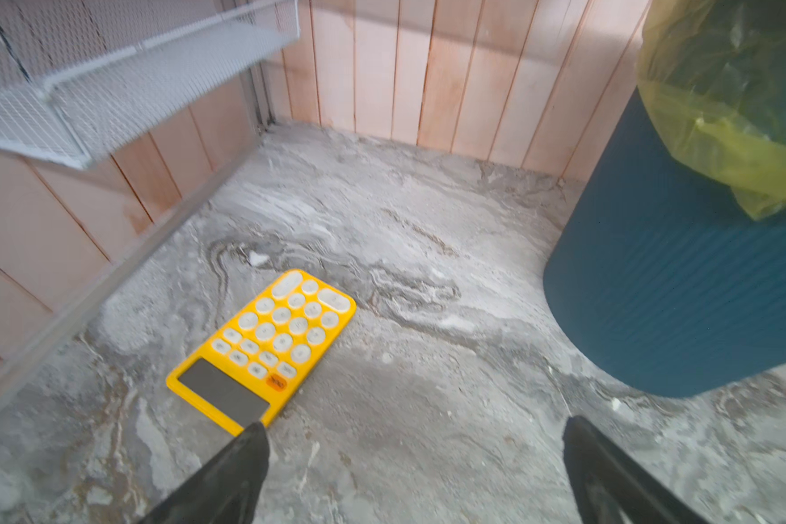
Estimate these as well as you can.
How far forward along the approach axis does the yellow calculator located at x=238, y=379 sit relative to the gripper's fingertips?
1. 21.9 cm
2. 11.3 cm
2.

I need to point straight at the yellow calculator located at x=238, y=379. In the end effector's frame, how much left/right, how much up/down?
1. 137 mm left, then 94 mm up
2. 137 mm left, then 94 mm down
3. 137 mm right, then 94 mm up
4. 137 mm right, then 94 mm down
2.

